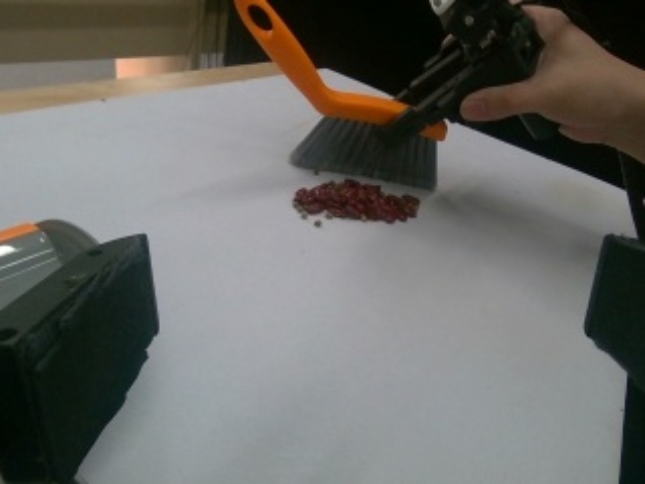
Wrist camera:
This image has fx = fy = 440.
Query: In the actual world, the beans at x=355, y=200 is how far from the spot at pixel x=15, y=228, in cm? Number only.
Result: 24.1
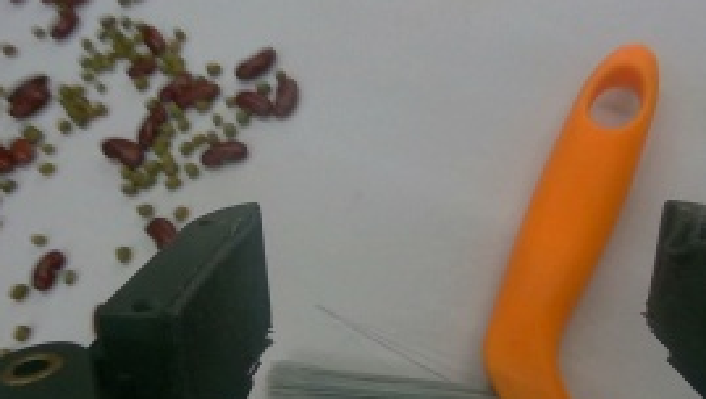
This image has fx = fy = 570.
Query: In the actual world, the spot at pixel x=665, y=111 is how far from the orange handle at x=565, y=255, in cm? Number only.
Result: 6.9
